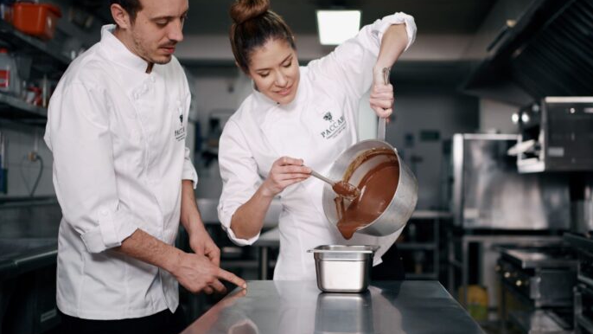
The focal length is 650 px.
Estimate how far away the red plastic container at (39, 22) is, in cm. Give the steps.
Opposite edges: (11, 15), (61, 15)
Physical size ~ 30.7 cm
Apparent size = 61 - 11 = 50 px
Distance from the camera = focal length * physical size / apparent size = 650 * 30.7 / 50 = 399.1 cm
